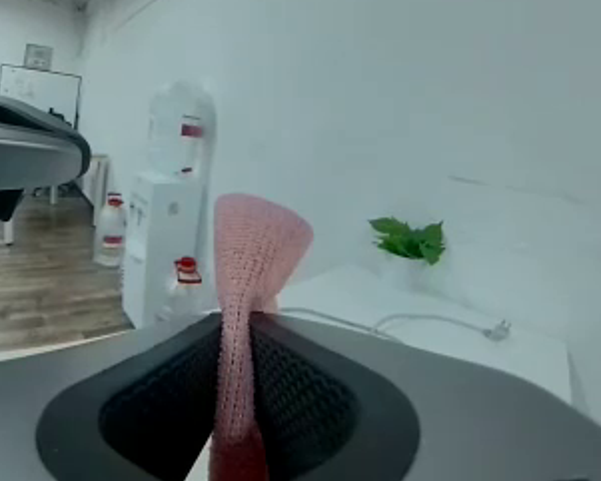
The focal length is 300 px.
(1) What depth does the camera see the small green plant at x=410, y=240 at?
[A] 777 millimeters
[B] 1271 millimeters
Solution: [A] 777 millimeters
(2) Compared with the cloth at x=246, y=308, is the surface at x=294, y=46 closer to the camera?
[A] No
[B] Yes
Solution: [A] No
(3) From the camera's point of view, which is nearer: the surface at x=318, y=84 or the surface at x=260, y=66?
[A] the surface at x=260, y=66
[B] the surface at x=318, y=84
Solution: [B] the surface at x=318, y=84
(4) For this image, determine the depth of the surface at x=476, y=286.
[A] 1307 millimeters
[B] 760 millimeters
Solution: [B] 760 millimeters
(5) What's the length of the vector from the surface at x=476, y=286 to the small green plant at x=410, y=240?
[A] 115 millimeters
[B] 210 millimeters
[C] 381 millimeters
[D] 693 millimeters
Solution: [B] 210 millimeters
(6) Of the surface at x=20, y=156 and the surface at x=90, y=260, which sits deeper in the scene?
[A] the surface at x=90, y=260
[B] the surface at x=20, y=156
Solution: [A] the surface at x=90, y=260
